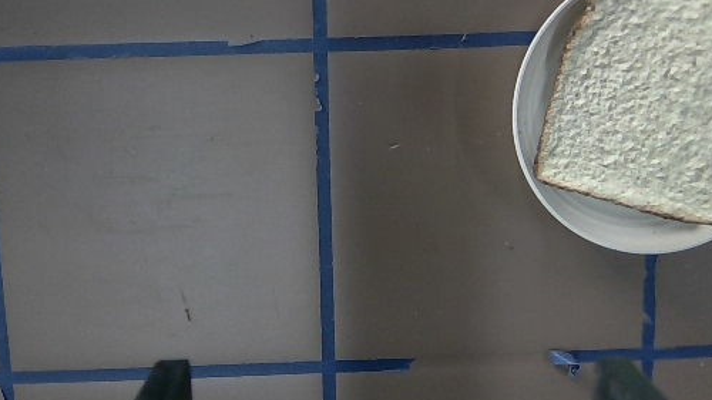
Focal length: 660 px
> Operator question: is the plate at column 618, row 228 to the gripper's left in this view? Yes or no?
no
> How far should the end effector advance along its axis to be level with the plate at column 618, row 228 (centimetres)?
31.0cm
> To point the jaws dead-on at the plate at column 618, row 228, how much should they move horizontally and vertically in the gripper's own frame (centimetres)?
right: 18.7cm, then down: 4.1cm
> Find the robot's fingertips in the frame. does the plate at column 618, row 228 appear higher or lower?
higher
